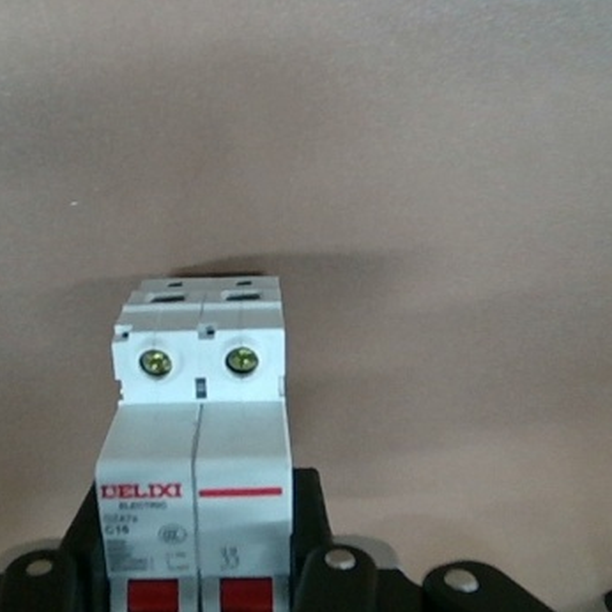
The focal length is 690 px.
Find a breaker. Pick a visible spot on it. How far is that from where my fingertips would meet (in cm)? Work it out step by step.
Where the fingertips would meet: pixel (206, 504), depth ≈ 16.4 cm
Breaker: pixel (195, 464), depth ≈ 12.6 cm
Forward = object depth - fingertip depth = 12.6 - 16.4 = -3.8 cm
Right of the fingertips ≈ 0.0 cm
Down from the fingertips ≈ -2.1 cm
Distance = sqrt(forward^2 + right^2 + down^2) = sqrt((-3.8)^2 + 0.0^2 + (-2.1)^2) = 4.3 cm
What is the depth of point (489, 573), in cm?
10.8
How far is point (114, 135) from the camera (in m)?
0.18
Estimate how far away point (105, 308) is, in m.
0.19
